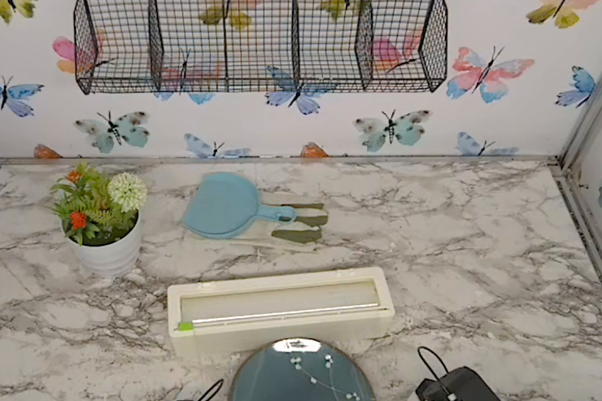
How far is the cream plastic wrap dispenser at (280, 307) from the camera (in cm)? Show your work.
Edges: (276, 274), (283, 340)
Actual span: about 10.6 cm
Span in the image = sqrt((283 - 276)^2 + (340 - 274)^2) = 66 px
Focal length: about 610 px
Depth = focal length * actual span / span in the image = 610 * 10.6 / 66 = 98.0 cm
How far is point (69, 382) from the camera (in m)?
0.940
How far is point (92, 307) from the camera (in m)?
1.024
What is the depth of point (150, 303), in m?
1.026
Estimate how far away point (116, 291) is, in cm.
104.1
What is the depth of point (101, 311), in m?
1.017
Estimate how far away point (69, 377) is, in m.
0.941
